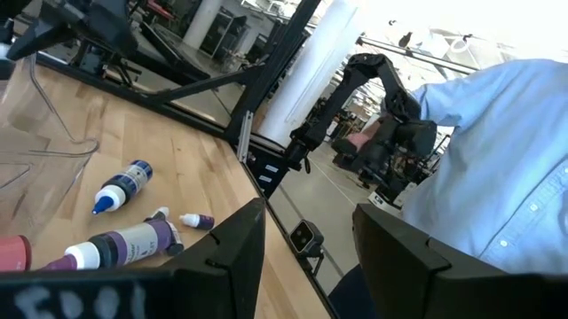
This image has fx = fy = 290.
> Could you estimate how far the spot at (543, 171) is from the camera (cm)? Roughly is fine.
42
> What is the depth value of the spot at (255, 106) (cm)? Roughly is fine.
82
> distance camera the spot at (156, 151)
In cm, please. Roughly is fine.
55
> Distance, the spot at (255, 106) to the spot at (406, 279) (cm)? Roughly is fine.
78
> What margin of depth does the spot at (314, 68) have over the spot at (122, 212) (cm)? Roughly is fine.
293
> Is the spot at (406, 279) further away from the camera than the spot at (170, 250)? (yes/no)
No.
